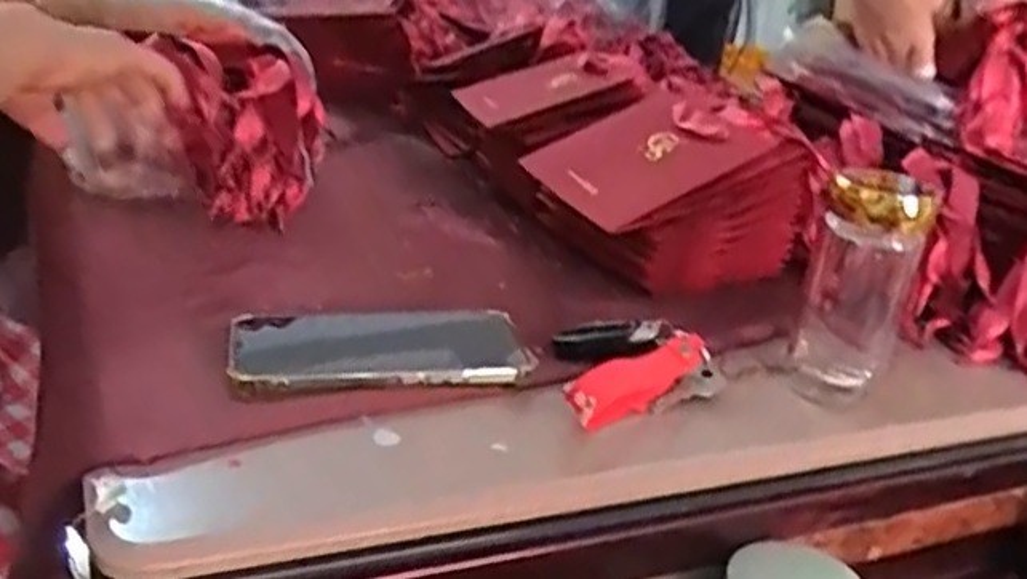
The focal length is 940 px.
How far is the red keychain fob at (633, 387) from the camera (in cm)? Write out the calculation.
Edges: (566, 400), (705, 345)
True size ≈ 8.2 cm
Size in pixels = √((705 - 566)² + (400 - 345)²) = 149 px
Depth = focal length · true size / size in pixels = 940 · 8.2 / 149 = 51.7 cm
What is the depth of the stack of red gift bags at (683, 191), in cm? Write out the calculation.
Edges: (519, 165), (808, 165)
True size ≈ 21.9 cm
Size in pixels = 808 - 519 = 289 px
Depth = focal length · true size / size in pixels = 940 · 21.9 / 289 = 71.2 cm
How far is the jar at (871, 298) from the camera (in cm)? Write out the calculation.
Edges: (888, 170), (834, 404)
True size ≈ 13.7 cm
Size in pixels = √((888 - 834)² + (404 - 170)²) = 240 px
Depth = focal length · true size / size in pixels = 940 · 13.7 / 240 = 53.7 cm
